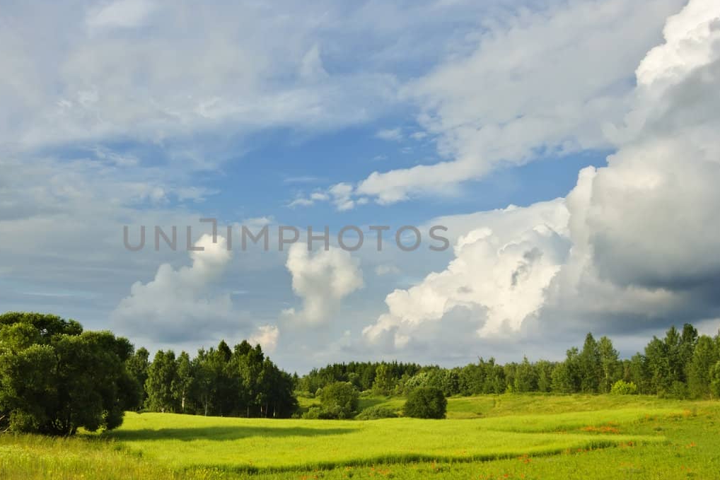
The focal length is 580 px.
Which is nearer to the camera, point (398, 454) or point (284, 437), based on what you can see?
point (398, 454)

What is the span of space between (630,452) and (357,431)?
853 inches

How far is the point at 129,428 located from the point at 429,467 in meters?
32.6

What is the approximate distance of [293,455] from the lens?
31301 millimetres

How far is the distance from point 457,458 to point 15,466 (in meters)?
21.9

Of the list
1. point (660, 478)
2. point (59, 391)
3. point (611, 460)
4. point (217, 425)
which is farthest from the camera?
point (217, 425)

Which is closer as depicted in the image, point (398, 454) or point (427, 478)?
point (427, 478)

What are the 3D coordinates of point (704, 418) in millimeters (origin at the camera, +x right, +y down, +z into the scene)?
(30402, 16195, 57341)

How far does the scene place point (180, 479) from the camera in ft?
70.3

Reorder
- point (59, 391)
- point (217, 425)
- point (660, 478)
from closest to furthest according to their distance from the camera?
1. point (660, 478)
2. point (59, 391)
3. point (217, 425)

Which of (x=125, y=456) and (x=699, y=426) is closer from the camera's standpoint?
(x=125, y=456)

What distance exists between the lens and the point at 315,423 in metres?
59.4

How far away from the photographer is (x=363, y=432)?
49.4 m

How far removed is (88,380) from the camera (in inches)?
1587

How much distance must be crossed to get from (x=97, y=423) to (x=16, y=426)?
18.0 ft

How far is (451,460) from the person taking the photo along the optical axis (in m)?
32.1

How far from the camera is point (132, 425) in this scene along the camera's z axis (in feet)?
174

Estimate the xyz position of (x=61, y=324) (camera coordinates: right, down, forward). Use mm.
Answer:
(-24349, 6975, 44896)

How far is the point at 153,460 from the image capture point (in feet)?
93.6

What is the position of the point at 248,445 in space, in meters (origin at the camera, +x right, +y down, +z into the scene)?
(-7.44, 13.54, 37.80)

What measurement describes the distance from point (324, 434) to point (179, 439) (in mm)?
11831

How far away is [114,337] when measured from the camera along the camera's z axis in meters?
46.6

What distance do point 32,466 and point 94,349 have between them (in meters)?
22.8
